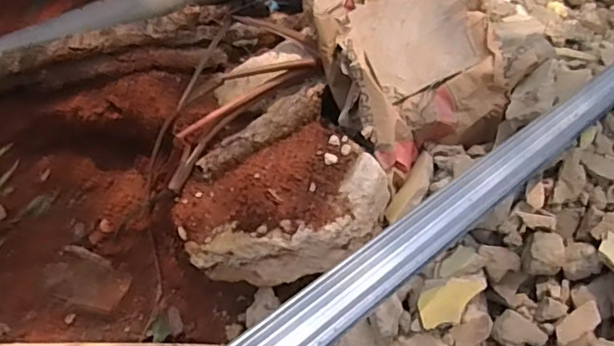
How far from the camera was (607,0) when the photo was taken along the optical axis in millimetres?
1690

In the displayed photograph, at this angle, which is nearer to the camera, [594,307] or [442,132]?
[594,307]

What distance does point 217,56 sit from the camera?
4.472 ft

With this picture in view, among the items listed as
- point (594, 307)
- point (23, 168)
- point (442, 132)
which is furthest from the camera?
point (23, 168)

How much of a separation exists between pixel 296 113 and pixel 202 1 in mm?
472

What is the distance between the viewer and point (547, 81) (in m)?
1.119

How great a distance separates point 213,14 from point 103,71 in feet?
1.075

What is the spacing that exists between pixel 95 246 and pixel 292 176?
0.592m

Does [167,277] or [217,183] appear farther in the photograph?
[167,277]

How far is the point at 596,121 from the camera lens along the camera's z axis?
1.141 m

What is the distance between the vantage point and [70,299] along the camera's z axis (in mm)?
1351

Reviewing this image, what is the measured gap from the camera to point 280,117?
3.998 feet

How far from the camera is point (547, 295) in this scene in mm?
1097

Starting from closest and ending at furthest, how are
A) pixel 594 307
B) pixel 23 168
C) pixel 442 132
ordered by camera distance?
1. pixel 594 307
2. pixel 442 132
3. pixel 23 168

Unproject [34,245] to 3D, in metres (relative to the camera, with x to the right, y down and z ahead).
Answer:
(-0.650, 0.171, 1.381)

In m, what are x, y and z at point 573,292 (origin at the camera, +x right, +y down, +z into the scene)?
(0.532, 0.238, 1.075)

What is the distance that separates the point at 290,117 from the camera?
1226 mm

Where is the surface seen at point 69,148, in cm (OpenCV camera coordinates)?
(-57.5, -6.0, 138.3)

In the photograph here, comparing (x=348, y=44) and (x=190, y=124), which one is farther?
(x=190, y=124)

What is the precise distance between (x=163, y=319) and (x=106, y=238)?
10.12 inches

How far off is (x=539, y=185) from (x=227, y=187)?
0.659 metres

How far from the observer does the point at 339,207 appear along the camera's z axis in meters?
1.090

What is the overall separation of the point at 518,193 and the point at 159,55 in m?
0.884
